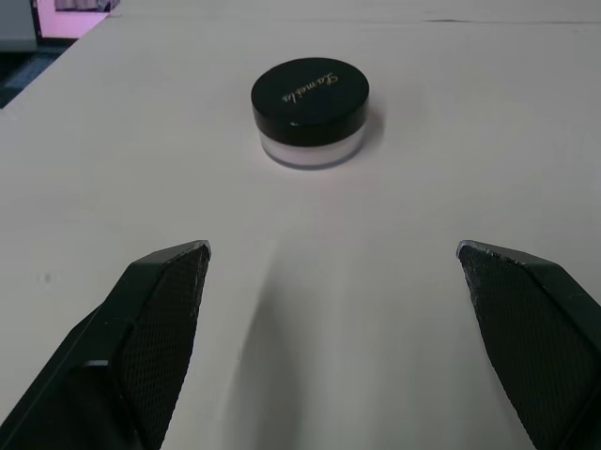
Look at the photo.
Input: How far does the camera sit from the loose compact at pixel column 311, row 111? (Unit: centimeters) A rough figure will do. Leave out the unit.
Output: 16
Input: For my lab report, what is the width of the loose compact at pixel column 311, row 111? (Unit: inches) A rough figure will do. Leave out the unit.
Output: 2
